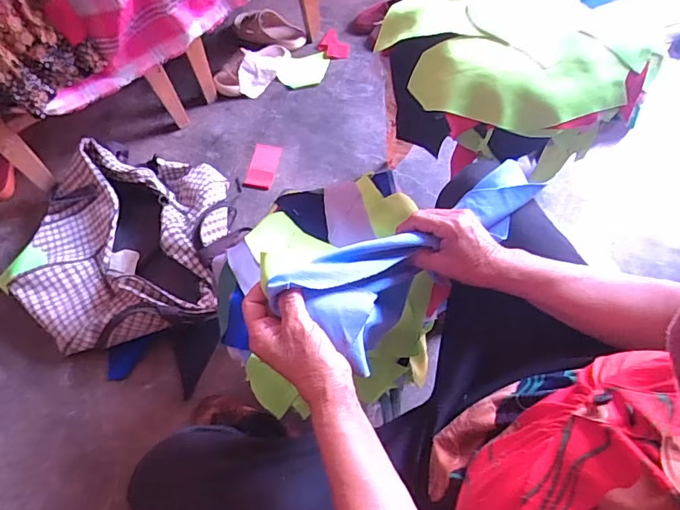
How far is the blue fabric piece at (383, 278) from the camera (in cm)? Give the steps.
Endpoints: (515, 160), (332, 343)
Real span ≈ 27.7 cm
Span in the image = √((515 - 332)² + (343 - 160)²) = 259 px
Focal length ≈ 480 px
Distance = focal length × real span / span in the image = 480 × 27.7 / 259 = 51.3 cm
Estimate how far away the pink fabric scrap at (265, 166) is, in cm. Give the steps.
Endpoints: (270, 145), (256, 189)
Real span ≈ 11.4 cm
Span in the image = √((270 - 256)² + (189 - 145)²) = 46 px
Distance = focal length × real span / span in the image = 480 × 11.4 / 46 = 119.0 cm
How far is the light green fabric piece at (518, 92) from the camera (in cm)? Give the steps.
Endpoints: (407, 88), (626, 82)
Real span ≈ 29.4 cm
Span in the image = √((626 - 407)² + (88 - 82)²) = 219 px
Distance = focal length × real span / span in the image = 480 × 29.4 / 219 = 64.4 cm
